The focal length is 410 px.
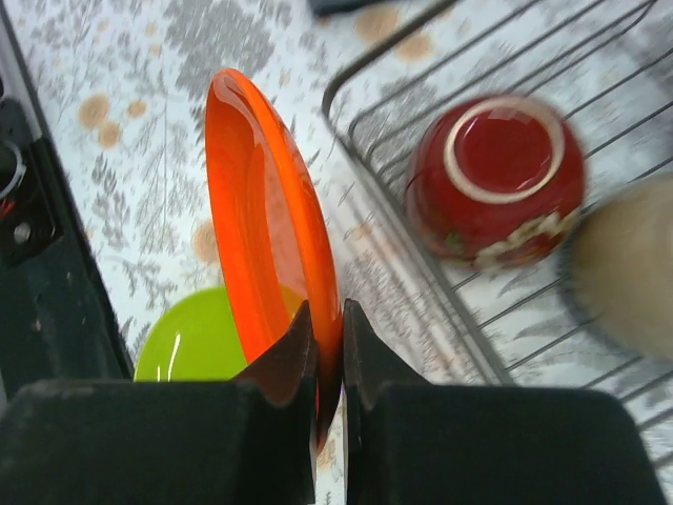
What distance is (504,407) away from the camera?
3.3cm

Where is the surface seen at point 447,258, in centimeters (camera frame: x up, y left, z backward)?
(-0.1, -7.4, -27.6)

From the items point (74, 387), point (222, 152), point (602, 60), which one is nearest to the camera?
point (74, 387)

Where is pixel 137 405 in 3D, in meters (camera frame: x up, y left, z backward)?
(-0.012, 0.016, -0.033)

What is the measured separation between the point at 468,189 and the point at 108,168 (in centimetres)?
35.6

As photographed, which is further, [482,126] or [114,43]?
[114,43]

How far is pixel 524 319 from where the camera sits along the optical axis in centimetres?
28.2

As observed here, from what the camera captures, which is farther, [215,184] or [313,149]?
[313,149]

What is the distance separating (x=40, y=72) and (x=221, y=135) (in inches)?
16.23

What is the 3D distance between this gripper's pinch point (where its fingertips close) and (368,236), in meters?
0.180

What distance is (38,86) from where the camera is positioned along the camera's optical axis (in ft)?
1.520

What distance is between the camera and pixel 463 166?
22.4cm

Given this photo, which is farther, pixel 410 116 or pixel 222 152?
pixel 410 116

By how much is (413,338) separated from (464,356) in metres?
0.037

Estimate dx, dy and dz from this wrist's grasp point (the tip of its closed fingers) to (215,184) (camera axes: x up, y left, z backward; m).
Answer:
(0.058, 0.065, -0.075)

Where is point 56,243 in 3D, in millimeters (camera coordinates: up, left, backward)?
(13, 280, -407)

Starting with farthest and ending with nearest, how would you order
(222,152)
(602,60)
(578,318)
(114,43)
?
(114,43) > (602,60) > (578,318) > (222,152)

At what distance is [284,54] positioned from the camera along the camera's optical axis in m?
0.382

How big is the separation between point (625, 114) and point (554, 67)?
6.2cm

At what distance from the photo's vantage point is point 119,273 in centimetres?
37.8

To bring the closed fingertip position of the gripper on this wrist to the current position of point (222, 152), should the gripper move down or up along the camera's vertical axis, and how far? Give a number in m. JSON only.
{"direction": "up", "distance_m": 0.073}

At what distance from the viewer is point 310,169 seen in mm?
348

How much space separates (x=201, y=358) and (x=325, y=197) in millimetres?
164

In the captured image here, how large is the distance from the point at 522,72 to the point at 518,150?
0.464ft

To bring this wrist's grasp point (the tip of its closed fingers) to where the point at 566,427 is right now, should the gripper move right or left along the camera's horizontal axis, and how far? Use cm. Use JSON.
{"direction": "right", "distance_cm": 1.9}

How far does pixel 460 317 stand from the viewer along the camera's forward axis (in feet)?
0.961

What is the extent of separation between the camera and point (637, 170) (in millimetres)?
282
